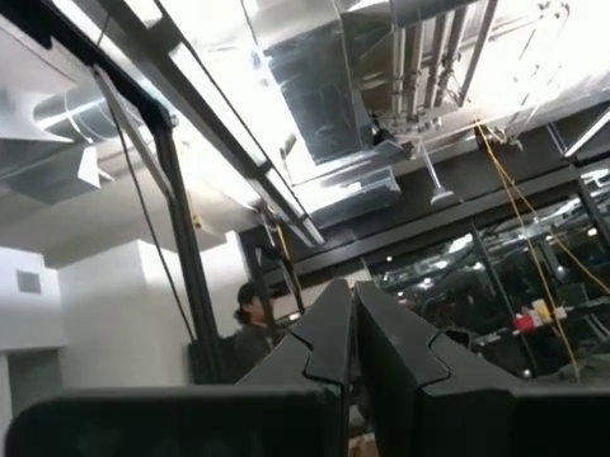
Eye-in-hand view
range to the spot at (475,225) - 487 cm
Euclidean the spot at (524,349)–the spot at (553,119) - 267 cm
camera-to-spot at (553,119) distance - 472 cm
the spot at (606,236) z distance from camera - 429 cm
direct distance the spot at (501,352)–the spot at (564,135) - 265 cm
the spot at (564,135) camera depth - 474 cm
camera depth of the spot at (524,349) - 435 cm
